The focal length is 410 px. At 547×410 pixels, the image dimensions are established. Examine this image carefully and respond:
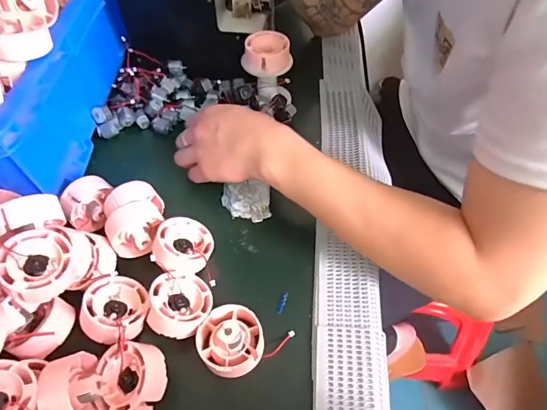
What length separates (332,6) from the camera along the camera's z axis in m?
0.586

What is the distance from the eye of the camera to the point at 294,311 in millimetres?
379

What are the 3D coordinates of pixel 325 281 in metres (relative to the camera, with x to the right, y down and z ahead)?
(0.049, 0.073, 0.393)

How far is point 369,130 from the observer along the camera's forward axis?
53.8 cm

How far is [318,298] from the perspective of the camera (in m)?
0.384

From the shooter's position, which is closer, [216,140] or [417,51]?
[216,140]

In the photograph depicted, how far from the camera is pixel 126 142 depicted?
1.787 feet

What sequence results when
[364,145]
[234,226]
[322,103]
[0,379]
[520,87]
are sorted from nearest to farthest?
[520,87]
[0,379]
[234,226]
[364,145]
[322,103]

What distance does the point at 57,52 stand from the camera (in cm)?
42.1

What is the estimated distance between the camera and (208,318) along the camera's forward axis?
14.06 inches

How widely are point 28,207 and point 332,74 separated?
42.6 cm

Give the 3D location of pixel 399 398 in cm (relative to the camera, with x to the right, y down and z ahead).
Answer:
(29.6, 45.5, 96.9)

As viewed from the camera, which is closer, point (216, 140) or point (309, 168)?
point (309, 168)

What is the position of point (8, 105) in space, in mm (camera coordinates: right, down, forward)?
(-230, -87, 359)

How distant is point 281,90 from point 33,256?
362 mm

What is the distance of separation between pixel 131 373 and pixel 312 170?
0.223m

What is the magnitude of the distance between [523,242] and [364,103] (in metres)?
0.322

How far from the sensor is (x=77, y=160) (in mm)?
464

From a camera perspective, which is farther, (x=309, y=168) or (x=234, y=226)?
(x=234, y=226)

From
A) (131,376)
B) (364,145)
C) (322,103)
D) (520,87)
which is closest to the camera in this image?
(520,87)

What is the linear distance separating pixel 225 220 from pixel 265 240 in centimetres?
5.1

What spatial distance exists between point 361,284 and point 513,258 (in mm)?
131

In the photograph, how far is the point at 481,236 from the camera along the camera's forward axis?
0.310m
